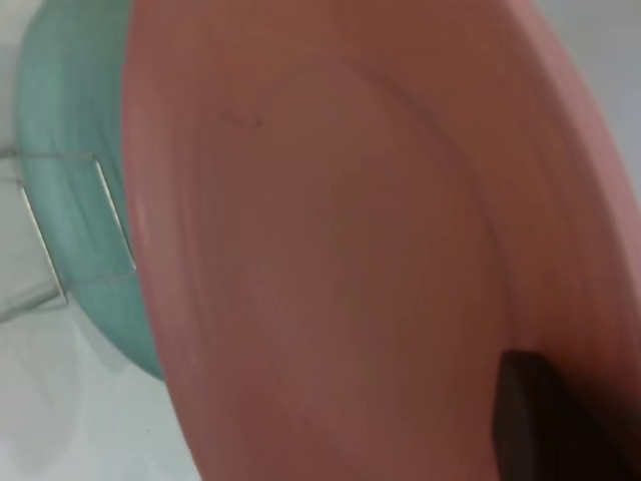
Query: From the camera, how far is point x=45, y=80 (millimeters)? Tell me briefly.
Result: In camera coordinates, point x=45, y=80 has a depth of 318 millimeters.
Query: what is distance of point x=119, y=206 to the camera
Report lengths in millimeters. Use a full sentence.
Result: The distance from the camera to point x=119, y=206 comes out to 333 millimeters.
Query: How far are point x=66, y=122 and point x=45, y=80 from each other (millimeters)? Tell me briefly.
Result: The 3D distance between point x=66, y=122 and point x=45, y=80 comes to 23 millimeters.
Query: Estimate the distance that separates point x=119, y=206 and point x=122, y=267. Report lengths in millimeters. Use a full sentence.
Result: The actual distance between point x=119, y=206 and point x=122, y=267 is close to 34 millimeters.
